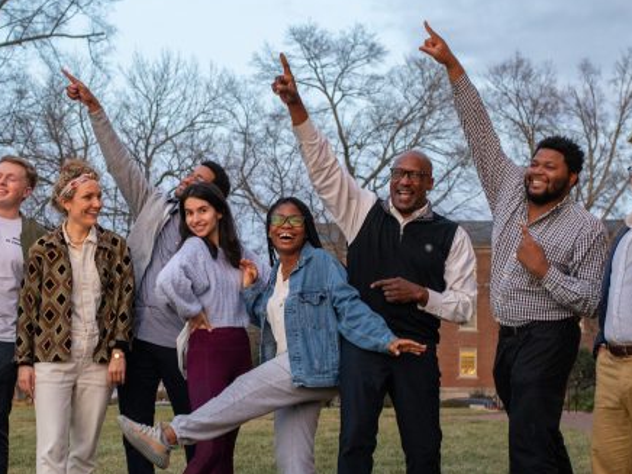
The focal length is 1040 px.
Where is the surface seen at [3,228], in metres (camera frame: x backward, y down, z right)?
(-6.06, -0.05, -1.85)

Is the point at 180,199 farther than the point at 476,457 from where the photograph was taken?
No

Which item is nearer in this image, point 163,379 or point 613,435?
point 613,435

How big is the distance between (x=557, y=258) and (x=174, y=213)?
88.6 inches

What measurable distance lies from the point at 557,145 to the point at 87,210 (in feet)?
8.15

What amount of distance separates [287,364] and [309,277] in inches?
18.1

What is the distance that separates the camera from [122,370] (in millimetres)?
5537

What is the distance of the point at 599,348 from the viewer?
202 inches

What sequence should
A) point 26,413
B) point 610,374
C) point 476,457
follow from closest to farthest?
point 610,374 → point 476,457 → point 26,413

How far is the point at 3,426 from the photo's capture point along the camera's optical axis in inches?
234

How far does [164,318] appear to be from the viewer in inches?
233

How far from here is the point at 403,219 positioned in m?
5.40

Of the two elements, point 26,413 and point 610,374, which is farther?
point 26,413

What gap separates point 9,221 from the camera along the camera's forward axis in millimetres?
6119

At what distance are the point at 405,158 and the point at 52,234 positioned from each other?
1936mm

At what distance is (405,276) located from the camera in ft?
17.3

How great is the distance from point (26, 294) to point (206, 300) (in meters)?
0.97

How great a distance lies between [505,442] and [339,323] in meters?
7.87

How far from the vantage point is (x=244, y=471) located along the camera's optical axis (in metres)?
9.56

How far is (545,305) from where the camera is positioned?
503 centimetres

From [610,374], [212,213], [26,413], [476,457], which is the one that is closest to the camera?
[610,374]

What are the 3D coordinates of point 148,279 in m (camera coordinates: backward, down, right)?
(-5.98, 0.24, -0.97)

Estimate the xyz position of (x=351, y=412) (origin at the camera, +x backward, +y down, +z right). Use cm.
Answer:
(-510, 86, 17)
